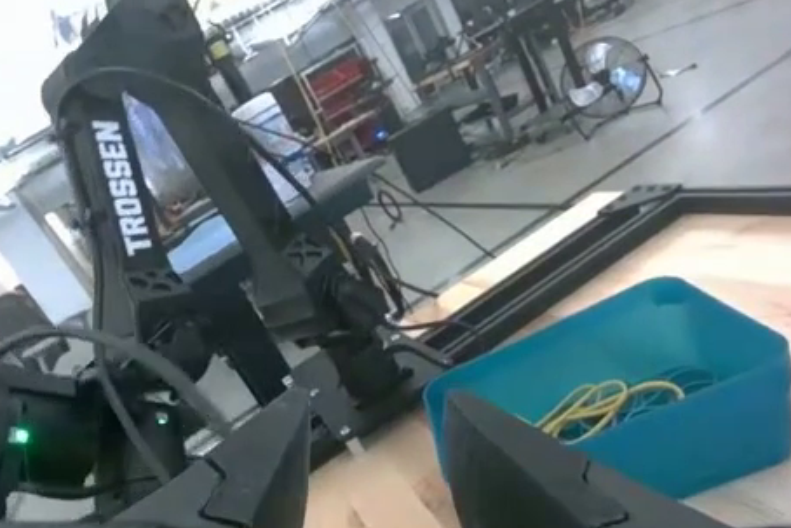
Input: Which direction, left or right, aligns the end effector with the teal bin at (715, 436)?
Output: Right.
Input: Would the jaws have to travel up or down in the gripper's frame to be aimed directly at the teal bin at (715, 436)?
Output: Down.
